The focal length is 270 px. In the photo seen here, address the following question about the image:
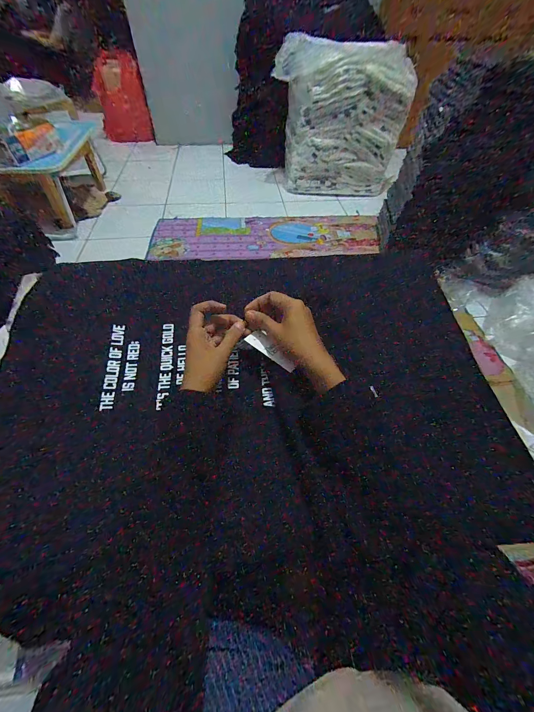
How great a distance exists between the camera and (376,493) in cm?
31.9

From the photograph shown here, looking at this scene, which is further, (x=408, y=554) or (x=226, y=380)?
(x=226, y=380)

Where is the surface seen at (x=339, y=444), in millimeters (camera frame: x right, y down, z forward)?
(92, 113, 350)

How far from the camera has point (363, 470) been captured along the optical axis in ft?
1.090

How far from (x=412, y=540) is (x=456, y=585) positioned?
4.5 centimetres

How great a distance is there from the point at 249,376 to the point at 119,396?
0.179 meters

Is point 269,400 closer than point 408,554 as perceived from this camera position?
No

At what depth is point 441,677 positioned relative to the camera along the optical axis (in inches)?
9.05

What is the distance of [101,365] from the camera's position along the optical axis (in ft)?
1.264

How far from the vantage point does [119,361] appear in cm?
39.8

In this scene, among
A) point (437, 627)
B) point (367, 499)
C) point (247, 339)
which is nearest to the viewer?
point (437, 627)

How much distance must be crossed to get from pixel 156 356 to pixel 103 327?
0.088 meters

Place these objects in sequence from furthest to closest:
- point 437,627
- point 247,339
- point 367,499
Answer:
point 247,339 > point 367,499 > point 437,627

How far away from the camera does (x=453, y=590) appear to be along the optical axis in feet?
0.827

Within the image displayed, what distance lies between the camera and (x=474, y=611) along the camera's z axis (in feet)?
0.782

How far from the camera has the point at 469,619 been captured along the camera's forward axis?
0.779 feet

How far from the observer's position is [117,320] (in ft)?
1.372

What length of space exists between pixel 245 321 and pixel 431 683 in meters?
0.397

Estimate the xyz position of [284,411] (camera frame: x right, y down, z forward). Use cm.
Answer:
(2.4, 7.6, 38.0)

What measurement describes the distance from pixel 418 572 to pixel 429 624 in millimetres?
37

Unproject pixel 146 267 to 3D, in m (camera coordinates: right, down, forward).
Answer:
(-0.195, -0.144, 0.444)

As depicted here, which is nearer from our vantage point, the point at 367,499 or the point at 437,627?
the point at 437,627

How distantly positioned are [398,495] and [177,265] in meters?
0.449
